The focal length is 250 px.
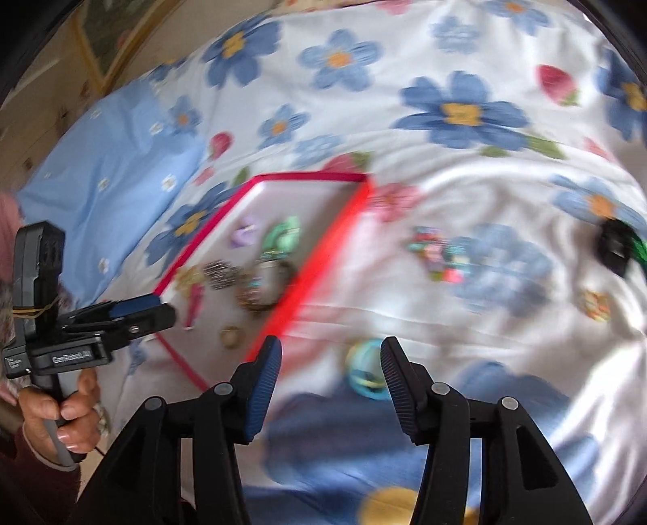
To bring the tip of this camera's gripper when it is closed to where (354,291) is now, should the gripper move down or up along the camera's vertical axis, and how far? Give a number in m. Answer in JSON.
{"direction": "up", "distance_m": 0.023}

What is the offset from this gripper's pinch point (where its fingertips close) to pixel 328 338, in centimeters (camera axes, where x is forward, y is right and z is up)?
(6.2, -0.1, -1.2)

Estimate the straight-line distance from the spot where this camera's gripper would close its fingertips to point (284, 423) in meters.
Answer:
0.075

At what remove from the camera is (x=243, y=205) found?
377 millimetres

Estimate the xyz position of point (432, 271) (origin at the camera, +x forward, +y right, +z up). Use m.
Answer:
(0.206, 0.092, 0.004)

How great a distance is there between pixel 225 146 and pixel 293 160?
324 millimetres

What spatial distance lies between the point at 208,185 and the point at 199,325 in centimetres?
46.9

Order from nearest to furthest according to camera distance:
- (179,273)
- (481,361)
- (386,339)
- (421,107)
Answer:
(386,339) < (481,361) < (179,273) < (421,107)

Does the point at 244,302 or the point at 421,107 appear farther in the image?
the point at 421,107

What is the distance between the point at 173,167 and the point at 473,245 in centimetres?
79.3

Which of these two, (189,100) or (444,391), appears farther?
(189,100)

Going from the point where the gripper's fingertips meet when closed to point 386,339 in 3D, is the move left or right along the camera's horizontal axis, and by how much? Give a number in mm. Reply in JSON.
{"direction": "right", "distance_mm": 26}

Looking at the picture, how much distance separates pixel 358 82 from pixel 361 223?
390 mm

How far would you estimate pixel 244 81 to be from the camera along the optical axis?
0.475 meters

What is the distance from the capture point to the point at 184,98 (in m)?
0.549

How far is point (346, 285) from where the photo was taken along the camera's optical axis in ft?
0.730

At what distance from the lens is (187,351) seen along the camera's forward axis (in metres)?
0.233

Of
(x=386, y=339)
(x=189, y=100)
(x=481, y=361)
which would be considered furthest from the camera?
(x=189, y=100)

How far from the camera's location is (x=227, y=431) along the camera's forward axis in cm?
6.0

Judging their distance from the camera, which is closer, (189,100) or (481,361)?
(481,361)

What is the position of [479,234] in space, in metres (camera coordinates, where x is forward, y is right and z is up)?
(0.212, 0.150, 0.041)

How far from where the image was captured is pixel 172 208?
0.580 meters

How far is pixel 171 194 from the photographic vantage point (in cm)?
61.3

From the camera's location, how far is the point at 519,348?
13.2 cm

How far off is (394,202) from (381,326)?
6.84 inches

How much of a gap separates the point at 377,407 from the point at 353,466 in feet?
0.143

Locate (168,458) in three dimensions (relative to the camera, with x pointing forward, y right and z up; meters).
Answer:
(0.047, -0.047, -0.054)
